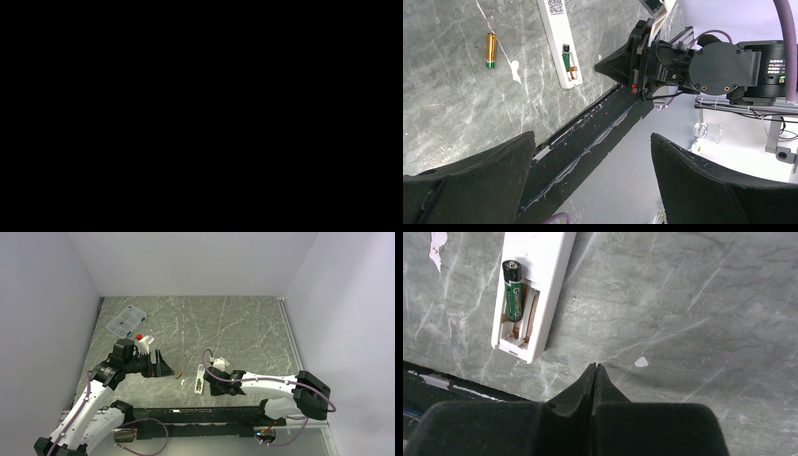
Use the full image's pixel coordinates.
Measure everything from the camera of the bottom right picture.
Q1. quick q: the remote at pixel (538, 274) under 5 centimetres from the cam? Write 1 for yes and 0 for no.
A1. 0

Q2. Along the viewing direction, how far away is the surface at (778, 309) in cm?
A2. The surface at (778, 309) sits about 12.3 centimetres away.

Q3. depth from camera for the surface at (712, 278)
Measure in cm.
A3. The camera is 12.3 centimetres from the surface at (712, 278).

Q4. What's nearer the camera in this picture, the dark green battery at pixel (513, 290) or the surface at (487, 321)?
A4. The dark green battery at pixel (513, 290), it seems.

